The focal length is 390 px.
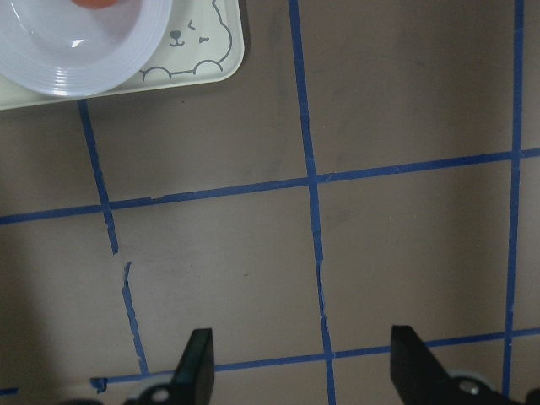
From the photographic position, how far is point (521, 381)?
1.734 feet

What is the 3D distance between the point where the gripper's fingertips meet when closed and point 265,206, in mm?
305

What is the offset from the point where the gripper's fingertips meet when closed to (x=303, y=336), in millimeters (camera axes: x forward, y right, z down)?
(345, 26, 117)

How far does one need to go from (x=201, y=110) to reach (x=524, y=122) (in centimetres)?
36.4

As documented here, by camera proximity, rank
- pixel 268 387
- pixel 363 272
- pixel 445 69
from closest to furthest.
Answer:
pixel 445 69 < pixel 363 272 < pixel 268 387

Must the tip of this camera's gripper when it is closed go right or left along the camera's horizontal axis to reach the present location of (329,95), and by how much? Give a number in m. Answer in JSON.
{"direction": "right", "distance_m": 0.049}

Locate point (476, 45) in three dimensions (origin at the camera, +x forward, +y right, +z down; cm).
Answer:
(41.8, 21.6, -16.7)

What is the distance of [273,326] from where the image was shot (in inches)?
19.68

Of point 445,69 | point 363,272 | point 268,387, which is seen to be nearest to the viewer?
point 445,69

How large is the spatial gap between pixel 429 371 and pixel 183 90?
0.380 metres

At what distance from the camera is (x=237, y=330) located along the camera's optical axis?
50.0cm

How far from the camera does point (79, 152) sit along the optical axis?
0.436 metres

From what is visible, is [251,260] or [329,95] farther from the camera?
[251,260]

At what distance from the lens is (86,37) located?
0.407 metres

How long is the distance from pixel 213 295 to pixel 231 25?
0.313 metres

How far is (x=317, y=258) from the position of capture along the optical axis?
47.8 cm

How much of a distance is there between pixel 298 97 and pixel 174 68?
0.449 ft

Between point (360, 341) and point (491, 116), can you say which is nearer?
point (491, 116)

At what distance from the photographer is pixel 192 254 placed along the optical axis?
470 millimetres

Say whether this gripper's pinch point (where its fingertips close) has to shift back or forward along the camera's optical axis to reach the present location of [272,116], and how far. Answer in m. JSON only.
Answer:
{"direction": "forward", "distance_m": 0.274}

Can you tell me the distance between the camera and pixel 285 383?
52.3 cm

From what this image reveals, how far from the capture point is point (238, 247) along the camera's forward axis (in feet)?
1.544

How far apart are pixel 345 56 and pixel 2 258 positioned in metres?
0.464

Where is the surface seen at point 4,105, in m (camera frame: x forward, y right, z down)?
(0.420, -0.293, -0.102)

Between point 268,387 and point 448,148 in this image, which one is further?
point 268,387

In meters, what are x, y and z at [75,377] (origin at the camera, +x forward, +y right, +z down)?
(0.514, -0.264, 0.235)

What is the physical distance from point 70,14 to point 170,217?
23.7 centimetres
